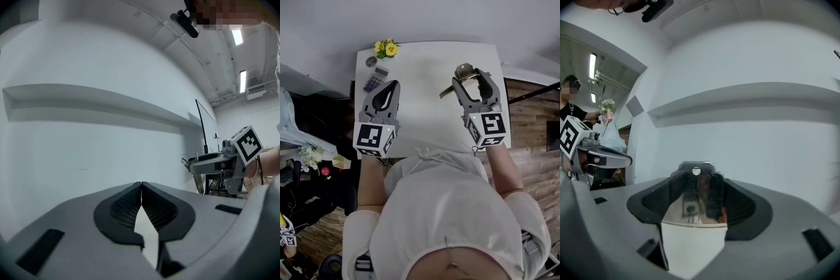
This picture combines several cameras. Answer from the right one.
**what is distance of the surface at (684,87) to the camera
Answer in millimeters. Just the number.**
578

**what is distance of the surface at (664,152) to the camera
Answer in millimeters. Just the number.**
815

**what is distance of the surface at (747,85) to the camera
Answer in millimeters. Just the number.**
369

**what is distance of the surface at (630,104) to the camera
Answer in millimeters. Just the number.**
829

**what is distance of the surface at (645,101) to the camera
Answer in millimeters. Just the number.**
805

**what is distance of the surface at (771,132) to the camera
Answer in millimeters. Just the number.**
402

